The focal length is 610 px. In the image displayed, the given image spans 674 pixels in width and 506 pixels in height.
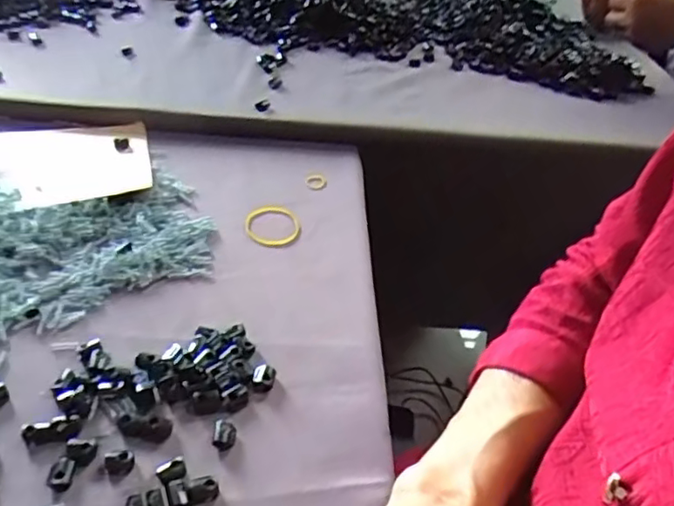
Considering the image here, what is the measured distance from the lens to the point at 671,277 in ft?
0.89

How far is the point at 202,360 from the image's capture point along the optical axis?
38.2 cm

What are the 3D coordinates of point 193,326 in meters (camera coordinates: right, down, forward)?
(-0.099, 0.050, 0.418)

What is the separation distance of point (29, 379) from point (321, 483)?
18.6 centimetres

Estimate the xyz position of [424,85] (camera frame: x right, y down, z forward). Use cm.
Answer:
(10.2, -19.6, 72.9)

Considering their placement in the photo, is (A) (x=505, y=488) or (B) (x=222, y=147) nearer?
(A) (x=505, y=488)

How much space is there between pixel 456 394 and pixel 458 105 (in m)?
0.55

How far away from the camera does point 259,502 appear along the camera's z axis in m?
0.32

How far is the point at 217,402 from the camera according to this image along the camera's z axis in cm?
36.3

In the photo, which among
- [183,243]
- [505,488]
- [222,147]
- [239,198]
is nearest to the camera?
[505,488]

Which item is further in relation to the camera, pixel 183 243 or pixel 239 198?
pixel 239 198

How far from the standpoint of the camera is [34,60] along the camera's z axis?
731 millimetres

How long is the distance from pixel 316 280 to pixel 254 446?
0.15 m

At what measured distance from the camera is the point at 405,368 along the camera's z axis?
3.464 ft

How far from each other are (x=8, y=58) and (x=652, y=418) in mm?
754

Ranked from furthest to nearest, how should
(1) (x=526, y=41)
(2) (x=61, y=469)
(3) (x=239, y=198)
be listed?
(1) (x=526, y=41)
(3) (x=239, y=198)
(2) (x=61, y=469)

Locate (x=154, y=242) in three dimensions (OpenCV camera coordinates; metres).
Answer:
(-0.139, -0.008, 0.466)

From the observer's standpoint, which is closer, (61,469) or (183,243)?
(61,469)

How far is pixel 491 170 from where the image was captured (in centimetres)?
77.7

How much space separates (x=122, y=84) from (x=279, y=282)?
1.181 ft

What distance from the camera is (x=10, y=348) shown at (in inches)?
15.06

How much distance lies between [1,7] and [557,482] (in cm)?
82.3

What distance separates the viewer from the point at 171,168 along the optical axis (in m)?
0.56
